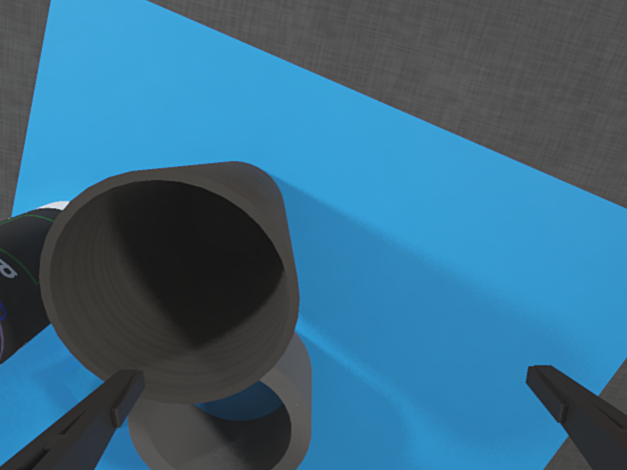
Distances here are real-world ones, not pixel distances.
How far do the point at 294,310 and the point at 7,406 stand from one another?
261 millimetres

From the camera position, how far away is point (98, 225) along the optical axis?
0.14 m

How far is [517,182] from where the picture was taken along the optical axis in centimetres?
22.3

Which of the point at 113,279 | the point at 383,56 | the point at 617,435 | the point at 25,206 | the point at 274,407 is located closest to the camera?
the point at 617,435

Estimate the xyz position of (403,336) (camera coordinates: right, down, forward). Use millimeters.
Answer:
(56, 63, 252)

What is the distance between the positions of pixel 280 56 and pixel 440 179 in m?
0.11

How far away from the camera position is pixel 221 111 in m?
0.21

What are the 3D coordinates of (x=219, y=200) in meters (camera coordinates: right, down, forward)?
(-0.051, -0.019, 0.221)

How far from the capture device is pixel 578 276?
240 millimetres

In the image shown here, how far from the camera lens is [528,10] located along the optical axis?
0.20m

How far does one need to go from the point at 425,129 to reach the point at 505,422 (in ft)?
0.67

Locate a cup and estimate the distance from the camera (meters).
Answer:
(174,279), 0.185 meters

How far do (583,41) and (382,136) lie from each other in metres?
0.11

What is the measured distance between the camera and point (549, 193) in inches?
8.85

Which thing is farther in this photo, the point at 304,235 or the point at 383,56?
the point at 304,235

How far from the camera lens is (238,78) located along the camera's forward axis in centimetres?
20.6

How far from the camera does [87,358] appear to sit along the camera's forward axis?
0.13m

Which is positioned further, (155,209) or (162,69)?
(162,69)
